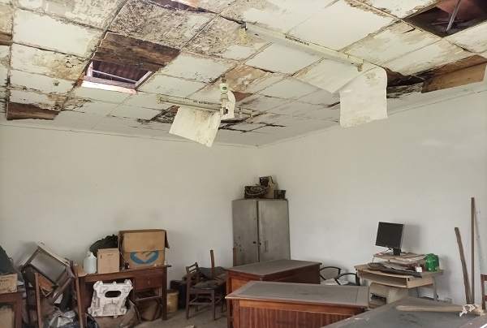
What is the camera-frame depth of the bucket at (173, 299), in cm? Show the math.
Opposite edges: (172, 289), (171, 313)
Physical size across the line of sight ≈ 35.5 cm
Size in the image = √((172 - 171)² + (313 - 289)²) = 24 px
Focal length ≈ 350 px
Distance = focal length × physical size / size in the image = 350 × 35.5 / 24 = 517.7 cm
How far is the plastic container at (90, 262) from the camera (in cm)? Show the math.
Opposite edges: (90, 251), (90, 274)
Physical size across the line of sight ≈ 29.2 cm
Size in the image = 274 - 251 = 23 px
Distance = focal length × physical size / size in the image = 350 × 29.2 / 23 = 444.3 cm
